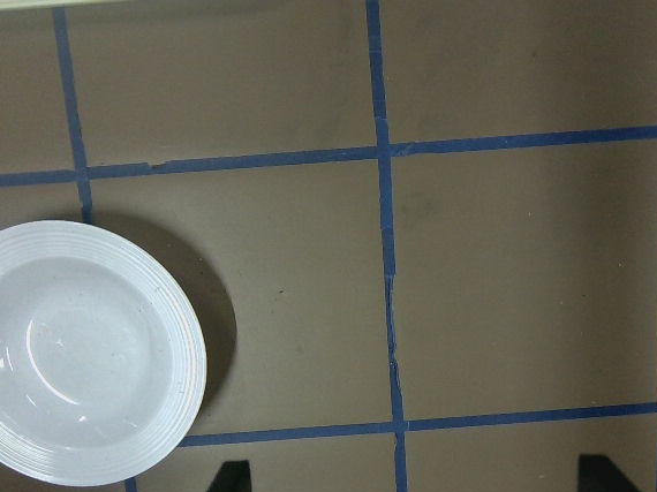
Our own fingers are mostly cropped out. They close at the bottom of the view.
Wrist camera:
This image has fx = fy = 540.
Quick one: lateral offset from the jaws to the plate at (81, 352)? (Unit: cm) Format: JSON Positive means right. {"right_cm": -25.9}
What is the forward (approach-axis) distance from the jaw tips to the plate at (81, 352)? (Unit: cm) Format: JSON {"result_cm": 29.0}
